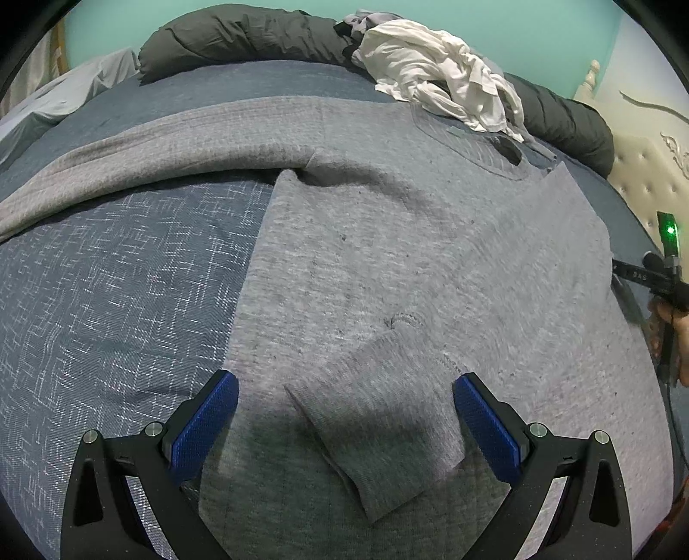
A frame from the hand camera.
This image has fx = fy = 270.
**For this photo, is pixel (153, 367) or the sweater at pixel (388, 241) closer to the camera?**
Pixel (153, 367).

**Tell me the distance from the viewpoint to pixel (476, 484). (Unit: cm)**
8.7 cm.

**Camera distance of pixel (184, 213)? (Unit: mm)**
148 mm.

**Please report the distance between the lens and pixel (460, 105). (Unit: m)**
0.407 m.

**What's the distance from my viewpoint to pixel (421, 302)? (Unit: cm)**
14.4 cm.

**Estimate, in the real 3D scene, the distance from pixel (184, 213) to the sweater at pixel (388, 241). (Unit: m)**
0.137 m.

